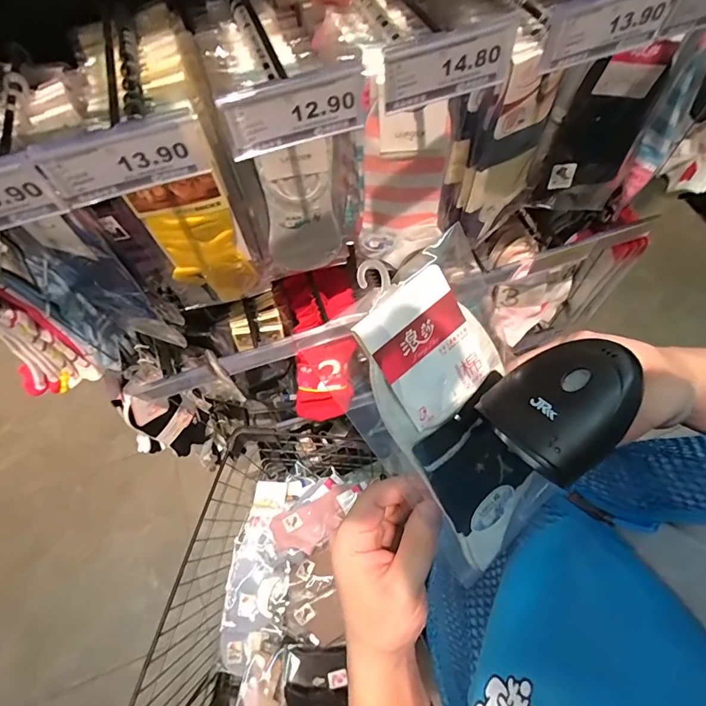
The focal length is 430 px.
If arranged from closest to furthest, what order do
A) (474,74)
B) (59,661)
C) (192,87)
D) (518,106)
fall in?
(474,74), (192,87), (518,106), (59,661)

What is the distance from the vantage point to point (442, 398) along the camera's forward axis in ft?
0.847

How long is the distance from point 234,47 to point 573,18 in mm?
307

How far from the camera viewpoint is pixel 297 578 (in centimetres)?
83.3

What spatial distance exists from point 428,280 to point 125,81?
1.117ft

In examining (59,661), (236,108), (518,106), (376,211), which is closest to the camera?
(236,108)

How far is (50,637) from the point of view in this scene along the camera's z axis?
1330mm

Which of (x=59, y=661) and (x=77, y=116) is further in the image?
(x=59, y=661)

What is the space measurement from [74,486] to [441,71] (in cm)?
157.5

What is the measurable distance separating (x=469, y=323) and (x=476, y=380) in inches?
1.45

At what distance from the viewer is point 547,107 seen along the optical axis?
454 mm

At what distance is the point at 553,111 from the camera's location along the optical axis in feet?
1.600

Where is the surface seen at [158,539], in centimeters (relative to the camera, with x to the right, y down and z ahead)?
(-60.4, 58.0, 132.7)

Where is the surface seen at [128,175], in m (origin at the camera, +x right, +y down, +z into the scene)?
(-0.156, -0.123, 0.297)

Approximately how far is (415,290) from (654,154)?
18.98 inches

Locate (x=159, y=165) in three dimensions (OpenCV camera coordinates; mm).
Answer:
(-135, -131, 298)

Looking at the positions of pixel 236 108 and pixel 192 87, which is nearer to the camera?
pixel 236 108

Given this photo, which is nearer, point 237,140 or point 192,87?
point 237,140

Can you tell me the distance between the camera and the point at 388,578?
27.9 centimetres

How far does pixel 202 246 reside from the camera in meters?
0.473

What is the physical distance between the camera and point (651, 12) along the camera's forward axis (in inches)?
12.92

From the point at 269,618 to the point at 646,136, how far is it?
3.112ft

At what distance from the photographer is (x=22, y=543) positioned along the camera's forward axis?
4.283 ft
